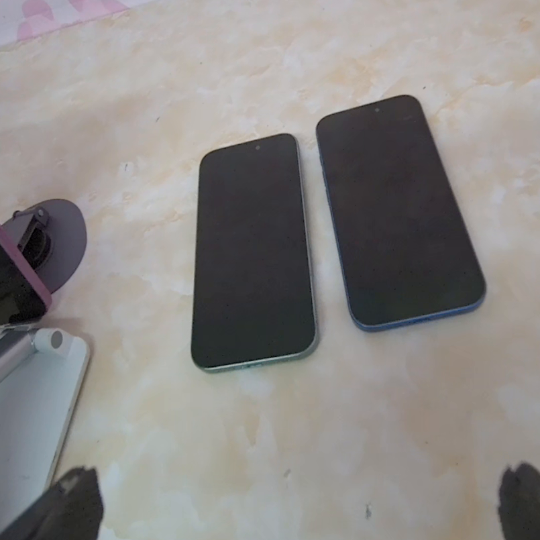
Query: If you covered the left half of this photo with your hand, would most of the blue-edged phone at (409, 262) still be visible?
Result: yes
Query: Suppose a sheet of paper hides the photo's left half. Would most of the blue-edged phone be hidden?
Result: no
